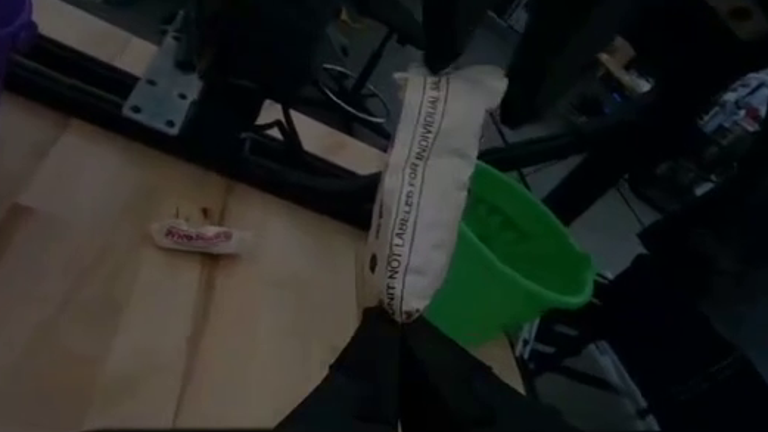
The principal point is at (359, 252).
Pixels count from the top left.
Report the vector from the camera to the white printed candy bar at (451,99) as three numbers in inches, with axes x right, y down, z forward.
(0.8, -1.3, 4.2)
